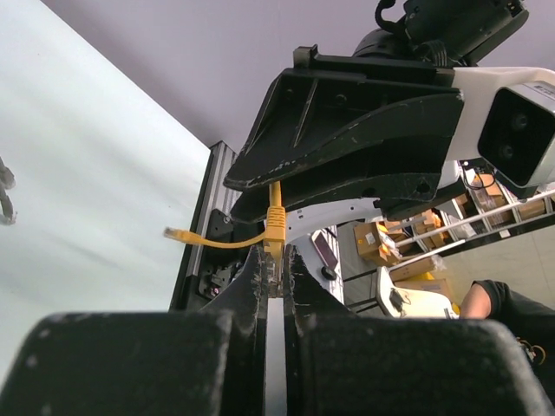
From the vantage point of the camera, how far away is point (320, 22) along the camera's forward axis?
638mm

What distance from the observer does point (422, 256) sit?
4076 millimetres

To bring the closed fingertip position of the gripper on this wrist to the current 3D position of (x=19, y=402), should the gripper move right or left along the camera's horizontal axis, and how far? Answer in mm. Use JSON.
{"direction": "left", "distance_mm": 21}

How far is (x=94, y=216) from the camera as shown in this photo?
50.7 cm

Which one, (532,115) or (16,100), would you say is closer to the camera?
(532,115)

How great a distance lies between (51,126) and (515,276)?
4.396 meters

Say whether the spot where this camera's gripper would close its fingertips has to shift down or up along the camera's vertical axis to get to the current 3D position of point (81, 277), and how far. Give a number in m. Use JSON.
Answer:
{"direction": "down", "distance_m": 0.084}

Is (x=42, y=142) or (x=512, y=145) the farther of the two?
(x=42, y=142)

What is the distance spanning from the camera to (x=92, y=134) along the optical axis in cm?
56.2

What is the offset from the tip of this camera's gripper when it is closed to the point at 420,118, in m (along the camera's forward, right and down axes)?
(0.029, 0.078, -0.062)

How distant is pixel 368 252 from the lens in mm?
4153

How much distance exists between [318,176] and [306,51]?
0.072m

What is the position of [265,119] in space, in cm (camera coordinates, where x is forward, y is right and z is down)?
(18.5, -0.6, -4.6)

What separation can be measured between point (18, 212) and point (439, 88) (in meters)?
0.484

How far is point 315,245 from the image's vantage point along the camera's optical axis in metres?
1.064

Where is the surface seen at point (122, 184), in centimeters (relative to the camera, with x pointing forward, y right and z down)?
(57.3, -25.9, -3.2)

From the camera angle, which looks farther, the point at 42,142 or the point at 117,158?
the point at 117,158

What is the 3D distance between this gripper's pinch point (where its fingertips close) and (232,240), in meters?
0.570

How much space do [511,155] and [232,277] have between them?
1.829 feet

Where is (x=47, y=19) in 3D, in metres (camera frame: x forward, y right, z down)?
(0.580, -0.388, -0.311)

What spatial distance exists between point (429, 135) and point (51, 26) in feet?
2.175

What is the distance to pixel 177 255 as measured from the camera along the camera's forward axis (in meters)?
0.610

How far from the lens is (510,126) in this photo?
179mm

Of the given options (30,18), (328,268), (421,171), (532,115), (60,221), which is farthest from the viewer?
(328,268)

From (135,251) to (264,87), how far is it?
439 mm

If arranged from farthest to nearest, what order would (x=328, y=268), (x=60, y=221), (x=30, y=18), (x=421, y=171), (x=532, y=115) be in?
(x=328, y=268), (x=30, y=18), (x=60, y=221), (x=421, y=171), (x=532, y=115)

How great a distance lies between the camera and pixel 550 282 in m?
3.458
